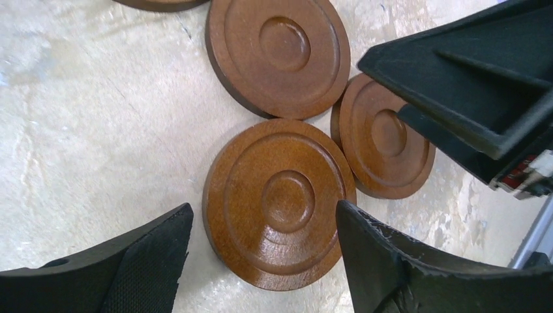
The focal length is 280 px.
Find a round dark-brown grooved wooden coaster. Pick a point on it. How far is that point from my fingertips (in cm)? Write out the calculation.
Where the fingertips would meet: at (265, 206), depth ≈ 14.8 cm
Round dark-brown grooved wooden coaster: at (279, 180), depth ≈ 18.5 cm
Forward = object depth - fingertip depth = 18.5 - 14.8 = 3.7 cm
Right of the fingertips ≈ 0.7 cm
Down from the fingertips ≈ -1.1 cm
Distance = √(forward² + right² + down²) = √(3.7² + 0.7² + (-1.1)²) = 3.9 cm
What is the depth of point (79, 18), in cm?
14.8
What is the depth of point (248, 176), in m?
0.173
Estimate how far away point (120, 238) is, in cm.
9.6
